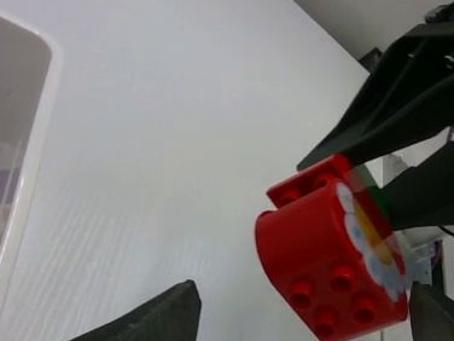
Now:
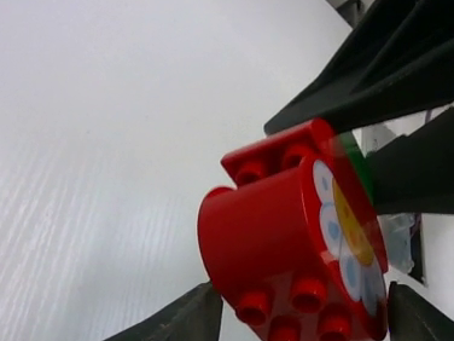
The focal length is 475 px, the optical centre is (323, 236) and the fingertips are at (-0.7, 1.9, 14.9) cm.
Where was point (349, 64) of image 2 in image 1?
[360, 113]
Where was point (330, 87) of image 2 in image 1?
[347, 132]
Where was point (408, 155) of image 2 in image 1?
[415, 180]
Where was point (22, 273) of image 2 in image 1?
[85, 289]
